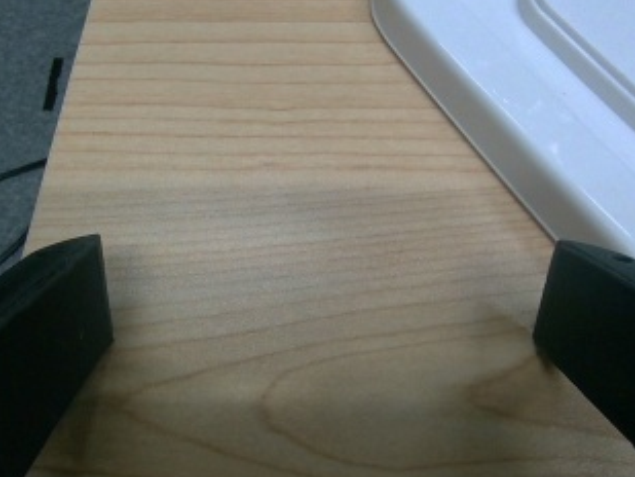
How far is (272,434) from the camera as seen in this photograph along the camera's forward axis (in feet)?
0.289

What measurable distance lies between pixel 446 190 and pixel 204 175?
2.45 inches

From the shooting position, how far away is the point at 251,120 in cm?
12.2

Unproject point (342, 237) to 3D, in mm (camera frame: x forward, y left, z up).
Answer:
(109, -6, 0)

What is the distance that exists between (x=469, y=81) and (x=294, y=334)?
8.1 centimetres

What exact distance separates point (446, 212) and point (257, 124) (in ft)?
0.180

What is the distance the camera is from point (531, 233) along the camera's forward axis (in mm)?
113

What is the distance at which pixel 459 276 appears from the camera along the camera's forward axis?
10.7cm

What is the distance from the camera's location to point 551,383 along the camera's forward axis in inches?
3.84

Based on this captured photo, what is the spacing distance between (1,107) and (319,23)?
102.3 cm

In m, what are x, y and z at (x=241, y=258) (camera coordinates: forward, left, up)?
(0.104, 0.018, -0.005)

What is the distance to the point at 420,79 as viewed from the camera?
0.434 feet

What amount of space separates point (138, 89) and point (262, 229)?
5.7cm

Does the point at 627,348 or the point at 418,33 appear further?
the point at 418,33

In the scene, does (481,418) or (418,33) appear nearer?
(481,418)

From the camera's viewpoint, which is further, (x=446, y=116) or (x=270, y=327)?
(x=446, y=116)

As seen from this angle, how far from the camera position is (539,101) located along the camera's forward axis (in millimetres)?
120

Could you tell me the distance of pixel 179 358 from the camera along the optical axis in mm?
93

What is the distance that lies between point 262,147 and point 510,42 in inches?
3.11

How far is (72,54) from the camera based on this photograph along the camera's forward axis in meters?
0.963

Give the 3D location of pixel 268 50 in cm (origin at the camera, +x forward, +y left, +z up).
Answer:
(13.4, 1.5, 5.7)

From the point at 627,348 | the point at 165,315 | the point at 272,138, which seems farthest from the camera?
the point at 272,138

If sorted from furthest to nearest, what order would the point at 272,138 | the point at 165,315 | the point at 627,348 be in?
the point at 272,138 → the point at 165,315 → the point at 627,348
